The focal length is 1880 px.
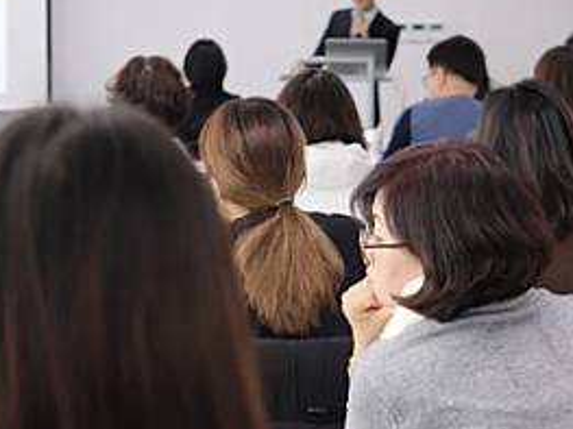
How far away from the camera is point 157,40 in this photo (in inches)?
594

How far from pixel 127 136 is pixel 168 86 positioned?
650 centimetres

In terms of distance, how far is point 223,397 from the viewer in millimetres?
1282

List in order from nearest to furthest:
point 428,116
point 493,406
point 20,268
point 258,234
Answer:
point 20,268, point 493,406, point 258,234, point 428,116

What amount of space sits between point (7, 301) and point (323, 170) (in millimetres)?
5395

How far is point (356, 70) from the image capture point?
12380 millimetres

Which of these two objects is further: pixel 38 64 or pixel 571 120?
pixel 38 64

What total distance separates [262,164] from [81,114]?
3.13 meters

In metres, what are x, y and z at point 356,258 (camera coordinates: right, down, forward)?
(0.18, 0.11, 4.95)

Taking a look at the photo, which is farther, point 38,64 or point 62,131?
point 38,64

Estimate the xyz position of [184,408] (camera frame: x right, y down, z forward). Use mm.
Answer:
(-69, 130, 1264)

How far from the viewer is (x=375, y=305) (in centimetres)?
369

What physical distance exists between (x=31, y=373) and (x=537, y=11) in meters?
15.4

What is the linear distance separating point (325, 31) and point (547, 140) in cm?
974

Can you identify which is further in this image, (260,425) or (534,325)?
(534,325)

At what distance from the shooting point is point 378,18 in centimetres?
1322

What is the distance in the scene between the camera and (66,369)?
1.25 m

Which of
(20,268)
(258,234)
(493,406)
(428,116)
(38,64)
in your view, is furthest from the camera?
(38,64)

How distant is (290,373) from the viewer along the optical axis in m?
3.91

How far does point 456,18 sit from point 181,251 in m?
15.0

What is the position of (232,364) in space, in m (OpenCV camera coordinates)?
(-0.04, 0.10, 1.29)

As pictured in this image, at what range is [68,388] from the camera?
49.3 inches

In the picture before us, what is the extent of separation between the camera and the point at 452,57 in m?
8.54
